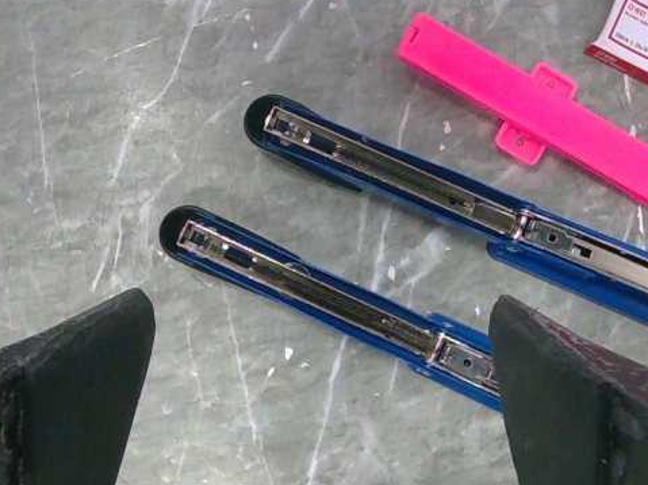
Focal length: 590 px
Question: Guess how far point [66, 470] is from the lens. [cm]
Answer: about 10.5 cm

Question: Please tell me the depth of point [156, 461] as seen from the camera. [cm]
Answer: about 30.1 cm

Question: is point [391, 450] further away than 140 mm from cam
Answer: yes

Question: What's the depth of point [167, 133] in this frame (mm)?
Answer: about 307 mm

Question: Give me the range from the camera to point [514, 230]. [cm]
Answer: about 28.0 cm

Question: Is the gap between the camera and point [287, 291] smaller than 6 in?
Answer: no

